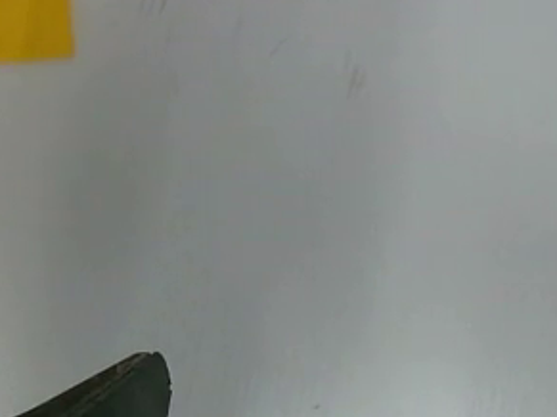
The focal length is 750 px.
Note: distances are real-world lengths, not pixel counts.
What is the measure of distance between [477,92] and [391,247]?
8.5 centimetres

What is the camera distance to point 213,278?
32.3 centimetres

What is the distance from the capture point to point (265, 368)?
32.1 cm

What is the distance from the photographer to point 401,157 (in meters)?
0.339

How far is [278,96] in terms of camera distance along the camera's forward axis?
0.336m

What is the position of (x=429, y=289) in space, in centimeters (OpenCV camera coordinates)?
(6.9, 3.7, 33.4)

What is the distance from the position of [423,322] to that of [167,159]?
13.3cm

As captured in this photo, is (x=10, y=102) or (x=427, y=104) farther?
(x=427, y=104)

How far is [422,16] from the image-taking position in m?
0.348

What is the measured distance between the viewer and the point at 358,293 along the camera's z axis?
32.9 cm

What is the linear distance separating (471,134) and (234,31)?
0.116 meters

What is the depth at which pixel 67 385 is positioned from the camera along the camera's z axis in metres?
0.311

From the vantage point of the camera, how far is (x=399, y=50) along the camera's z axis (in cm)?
34.5

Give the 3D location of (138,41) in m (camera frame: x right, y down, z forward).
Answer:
(-0.058, -0.070, 0.332)

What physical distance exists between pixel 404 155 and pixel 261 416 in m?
0.132

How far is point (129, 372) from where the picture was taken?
0.429ft

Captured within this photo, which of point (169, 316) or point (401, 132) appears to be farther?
point (401, 132)

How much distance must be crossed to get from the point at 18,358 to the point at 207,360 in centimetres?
7.5

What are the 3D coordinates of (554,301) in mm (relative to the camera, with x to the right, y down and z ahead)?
(131, 44, 341)

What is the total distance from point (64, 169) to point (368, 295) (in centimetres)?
13.8
